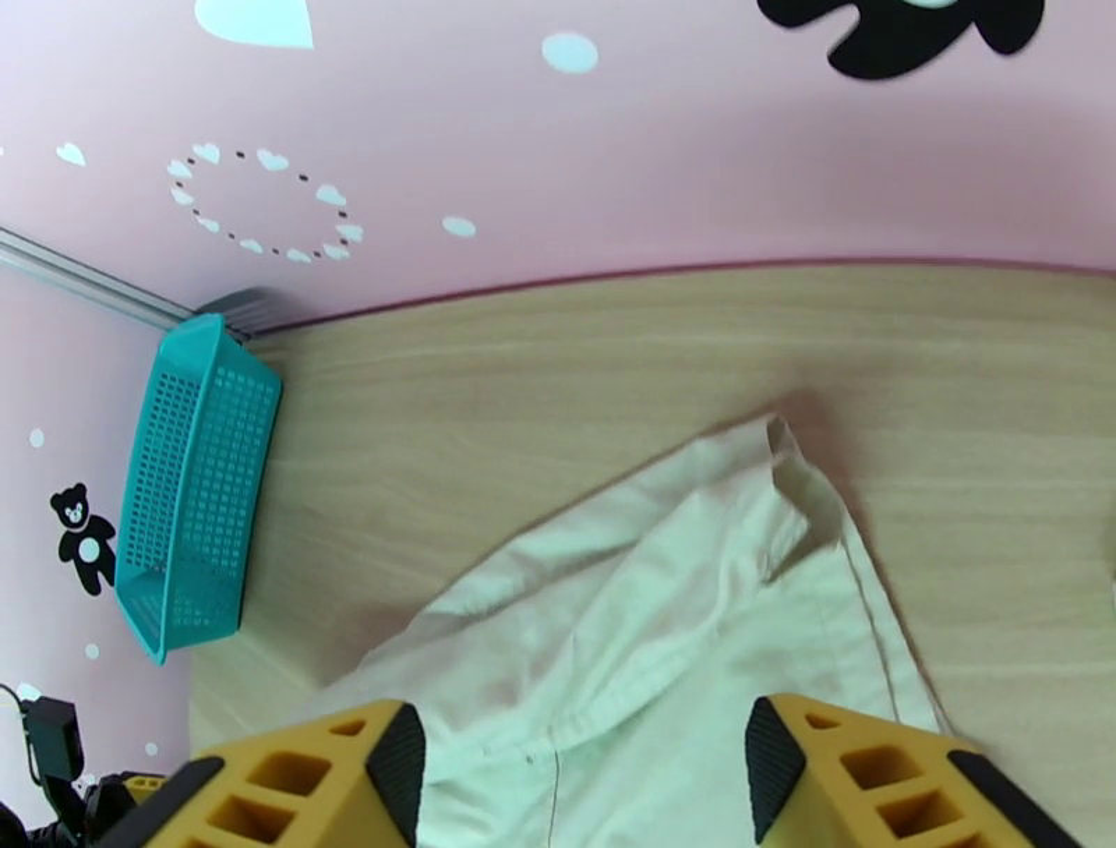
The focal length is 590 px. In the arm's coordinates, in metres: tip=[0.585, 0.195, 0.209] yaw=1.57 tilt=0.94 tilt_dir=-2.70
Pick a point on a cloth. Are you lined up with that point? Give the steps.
Cloth: at (583, 678)
Where the gripper would land, going straight down: (794, 661)
Gap right in the picture ~ -0.091 m
Gap up in the picture ~ -0.003 m
Picture right, in the arm's axes = (cos(yaw), sin(yaw)) = (cos(1.57), sin(1.57)) = (0.001, 1.000)
Picture up, in the arm's axes = (-sin(yaw), cos(yaw)) = (-1.000, 0.001)
Move = gap right * picture right + gap up * picture up = -0.091 * (0.001, 1.000) + (-0.003) * (-1.000, 0.001) = (0.003, -0.091) m
Target = tip + move = (0.585, 0.195) + (0.003, -0.091) = (0.588, 0.104) m
Length of the move = sqrt(0.003**2 + (-0.091)**2) = 0.091 m
Lined up (within 0.02 m)? 0.091 >= 0.02, so no
